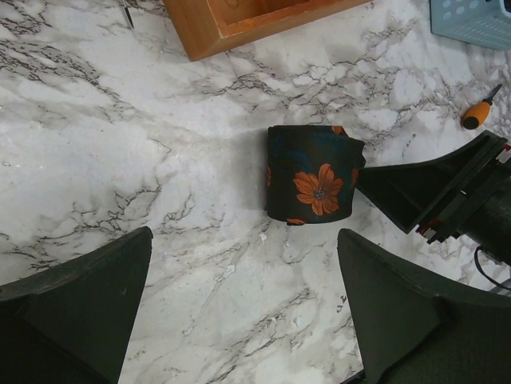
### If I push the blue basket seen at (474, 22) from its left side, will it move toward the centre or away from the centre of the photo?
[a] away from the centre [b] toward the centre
a

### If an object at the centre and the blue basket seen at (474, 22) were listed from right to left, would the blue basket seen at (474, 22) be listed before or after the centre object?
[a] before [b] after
a

